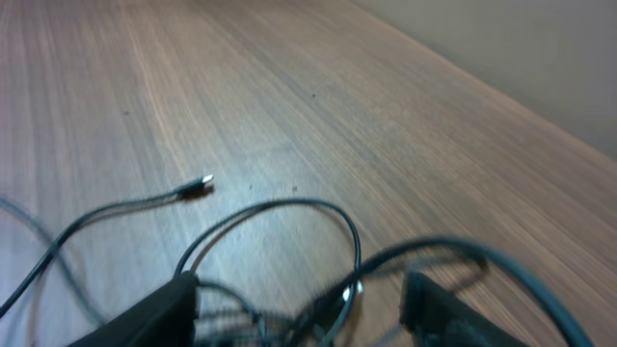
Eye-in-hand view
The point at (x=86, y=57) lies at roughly 34 centimeters from the camera.
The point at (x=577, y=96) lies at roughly 32 centimeters from the camera.
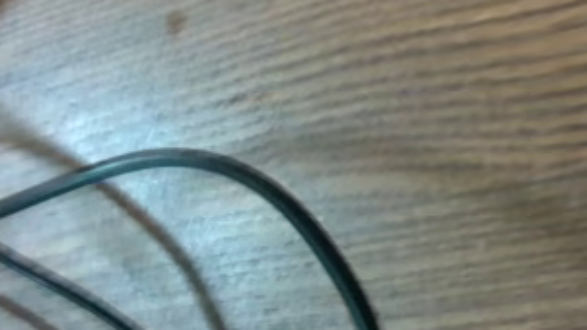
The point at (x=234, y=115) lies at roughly 15 centimeters from the camera.
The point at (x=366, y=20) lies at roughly 13 centimeters from the camera.
